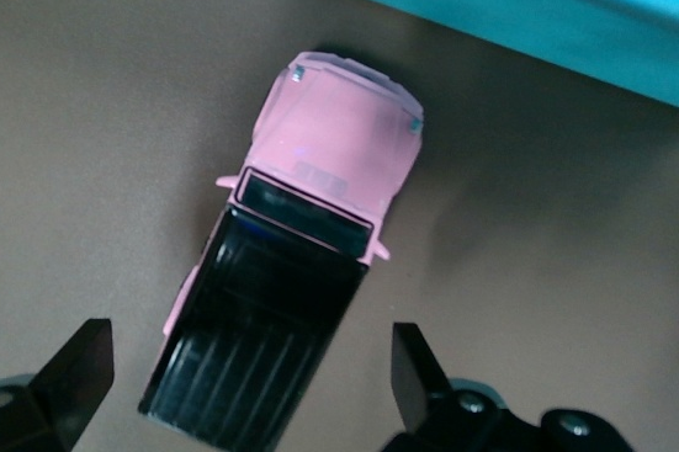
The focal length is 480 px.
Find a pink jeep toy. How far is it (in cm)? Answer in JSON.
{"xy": [291, 248], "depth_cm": 12.9}
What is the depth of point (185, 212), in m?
0.174
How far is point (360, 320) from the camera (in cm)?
17.5
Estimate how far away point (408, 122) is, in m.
0.134
